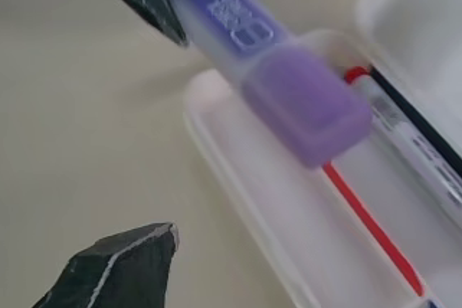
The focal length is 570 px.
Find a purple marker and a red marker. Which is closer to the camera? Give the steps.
Purple marker: at (284, 81), depth ≈ 19.9 cm
Red marker: at (459, 203), depth ≈ 22.3 cm
Comparison: 19.9 < 22.3
Answer: purple marker
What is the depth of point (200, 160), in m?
0.246
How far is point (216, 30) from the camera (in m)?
0.210
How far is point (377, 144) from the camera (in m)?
0.247
